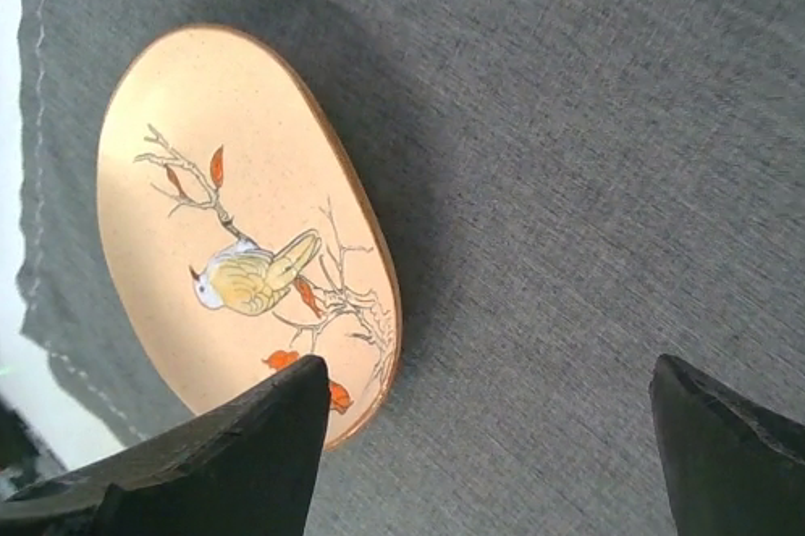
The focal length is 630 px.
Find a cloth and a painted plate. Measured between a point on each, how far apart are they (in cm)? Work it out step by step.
Cloth: pixel (705, 136), depth ≈ 19.5 cm
Painted plate: pixel (244, 249), depth ≈ 31.3 cm
Difference in the image plane ≈ 19.2 cm
Depth difference = 31.3 - 19.5 = 11.8 cm
Total distance = √(difference in the image plane² + depth difference²) = √(19.2² + 11.8²) = 22.5 cm
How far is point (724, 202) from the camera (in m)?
0.198
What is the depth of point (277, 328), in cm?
31.6
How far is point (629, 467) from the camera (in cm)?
24.3
